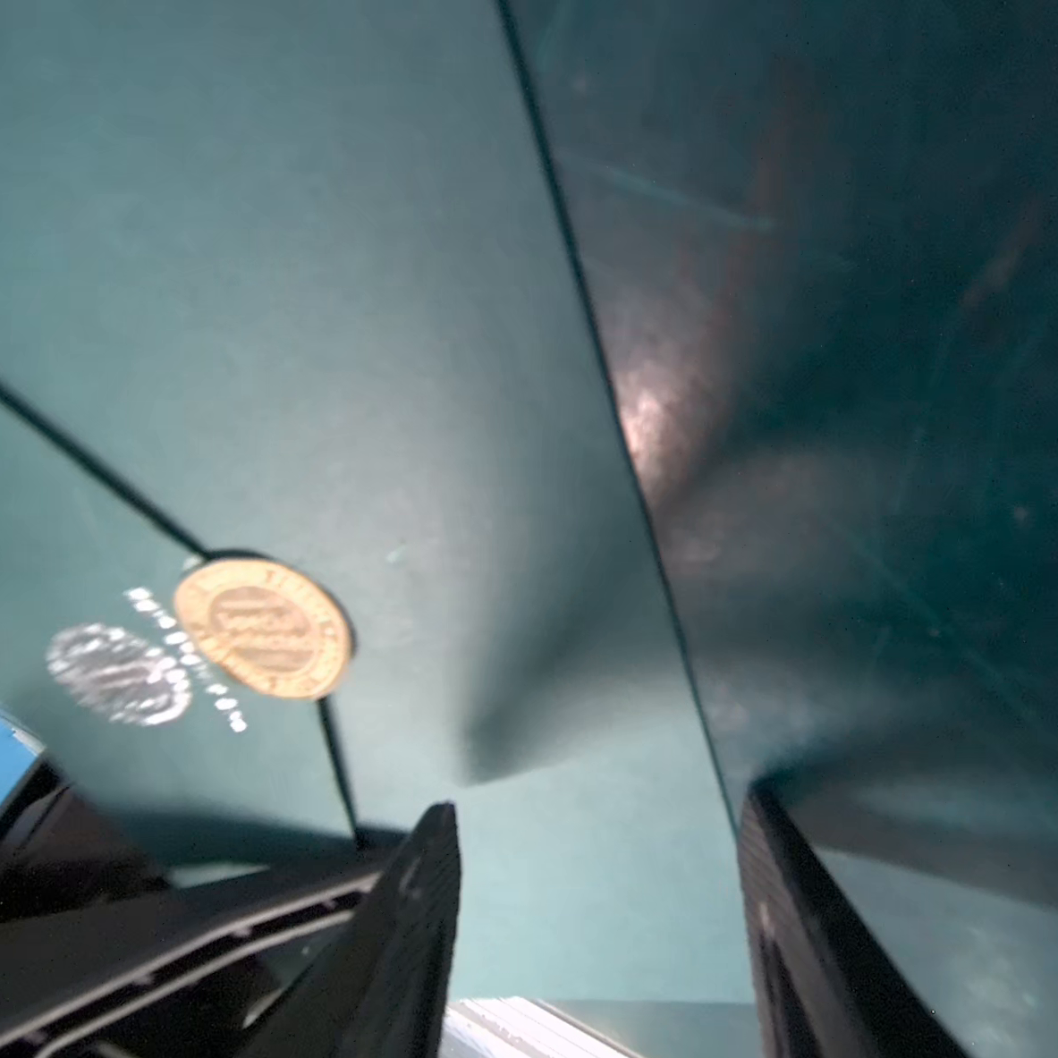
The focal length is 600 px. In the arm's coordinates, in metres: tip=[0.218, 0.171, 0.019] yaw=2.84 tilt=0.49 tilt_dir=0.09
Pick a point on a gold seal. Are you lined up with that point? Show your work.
Gold seal: pixel (266, 623)
Spot straight below the gripper: (616, 788)
Gap right in the picture ≈ -0.060 m
Gap up in the picture ≈ 0.021 m
Picture right, in the arm's axes = (cos(yaw), sin(yaw)) = (cos(2.84), sin(2.84)) = (-0.955, 0.297)
Picture up, in the arm's axes = (-sin(yaw), cos(yaw)) = (-0.297, -0.955)
Move = gap right × picture right + gap up × picture up = -0.060 × (-0.955, 0.297) + 0.021 × (-0.297, -0.955) = (0.051, -0.038) m
Goal = tip + move = (0.218, 0.171) + (0.051, -0.038) = (0.269, 0.133) m
Length of the move = √(0.051² + (-0.038)²) = 0.064 m
Lined up (within 0.02 m)? 0.064 ≥ 0.02, so no
